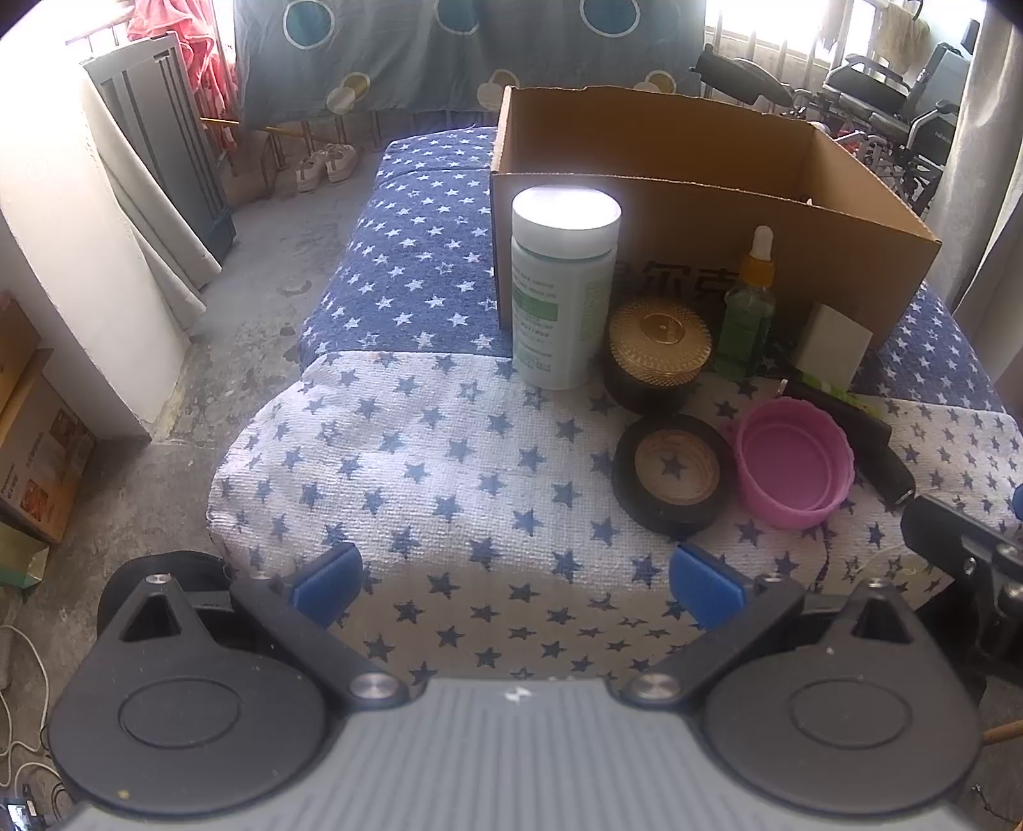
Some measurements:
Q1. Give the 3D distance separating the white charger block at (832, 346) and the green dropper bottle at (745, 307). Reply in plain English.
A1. The distance from the white charger block to the green dropper bottle at (745, 307) is 74mm.

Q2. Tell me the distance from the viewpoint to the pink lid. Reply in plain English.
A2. The picture puts the pink lid at a depth of 233mm.

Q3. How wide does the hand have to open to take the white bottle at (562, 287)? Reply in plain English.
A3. The breadth of the white bottle at (562, 287) is about 51mm.

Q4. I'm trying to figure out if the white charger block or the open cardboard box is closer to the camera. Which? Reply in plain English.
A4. The white charger block and the open cardboard box differ in depth, and the closer of them is the open cardboard box.

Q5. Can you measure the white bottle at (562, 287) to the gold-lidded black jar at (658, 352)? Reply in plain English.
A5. The real-world distance between the white bottle at (562, 287) and the gold-lidded black jar is approximately 62mm.

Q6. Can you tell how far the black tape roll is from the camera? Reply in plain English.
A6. The estimated depth of the black tape roll from the camera is 233mm.

